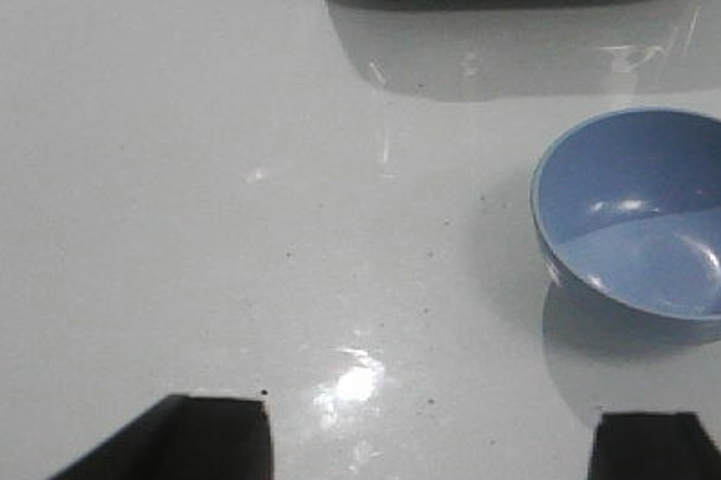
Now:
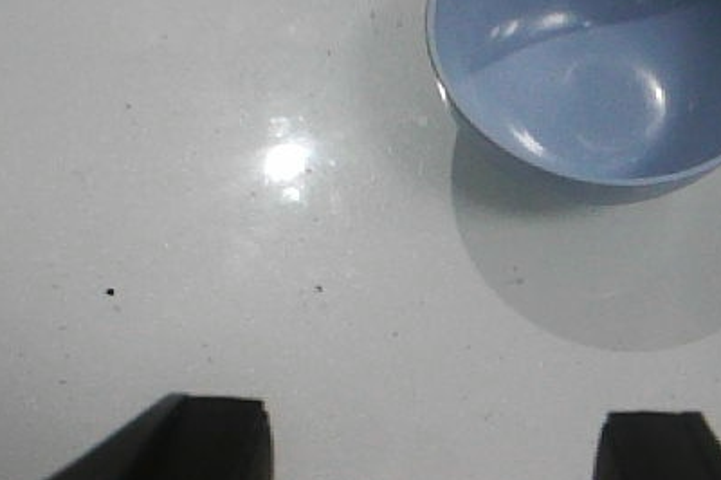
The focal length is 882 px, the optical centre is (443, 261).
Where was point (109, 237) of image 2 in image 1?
[265, 350]
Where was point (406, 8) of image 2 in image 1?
[510, 194]
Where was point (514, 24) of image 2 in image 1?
[600, 206]
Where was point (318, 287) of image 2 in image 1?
[430, 401]
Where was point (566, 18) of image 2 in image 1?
[641, 206]
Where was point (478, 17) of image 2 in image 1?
[569, 199]
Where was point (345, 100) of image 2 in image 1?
[458, 258]
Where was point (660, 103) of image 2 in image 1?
[719, 273]
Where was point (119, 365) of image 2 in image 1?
hidden
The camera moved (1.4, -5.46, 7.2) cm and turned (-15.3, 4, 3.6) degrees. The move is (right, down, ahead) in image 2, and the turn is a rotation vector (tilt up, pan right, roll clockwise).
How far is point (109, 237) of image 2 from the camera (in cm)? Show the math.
Same point in image 1: (265, 350)
Lens distortion: small
Corrected for the turn = (265, 350) rotated by (15.3, -4, -3.6) degrees = (197, 126)
Parallax in y = 126 - 237 = -111 px
Pixels from centre = 126 - 261 = -135 px
Depth = (focal length * move down - pixels from centre * move ahead) / parallax = (882 * (-5.46) - (-135) * 7.2) / (-111) = (-4815.72 - (-972)) / (-111) = -3843.72 / (-111) = 34.6 cm
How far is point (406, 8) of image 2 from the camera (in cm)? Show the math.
Same point in image 1: (510, 194)
Lens distortion: small
Corrected for the turn = (510, 194) rotated by (15.3, -4, -3.6) degrees = (438, -56)
Parallax in y = -56 - 8 = -64 px
Pixels from centre = -56 - 261 = -317 px
Depth = (focal length * move down - pixels from centre * move ahead) / parallax = (882 * (-5.46) - (-317) * 7.2) / (-64) = (-4815.72 - (-2282.4)) / (-64) = -2533.32 / (-64) = 39.6 cm
